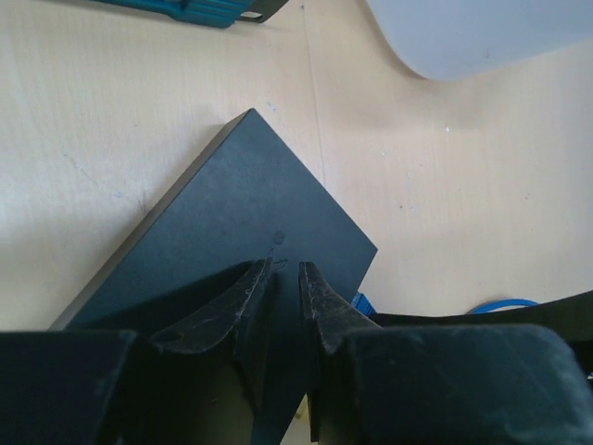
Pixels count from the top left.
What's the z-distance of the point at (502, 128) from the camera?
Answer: approximately 34.5 cm
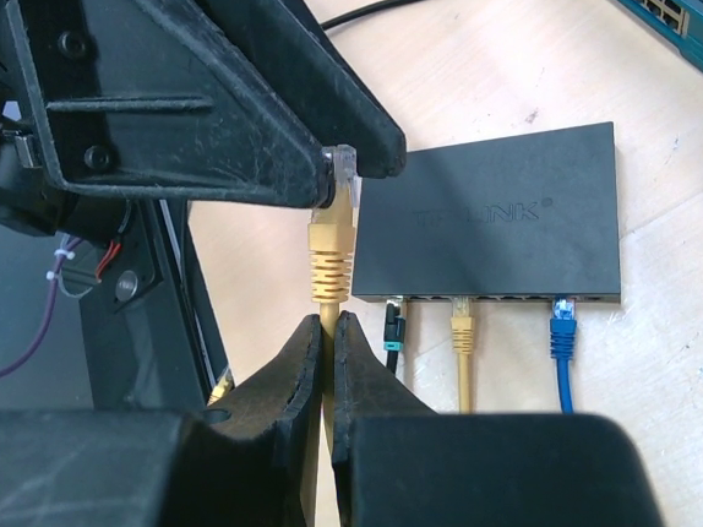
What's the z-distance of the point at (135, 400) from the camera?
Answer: approximately 42.2 cm
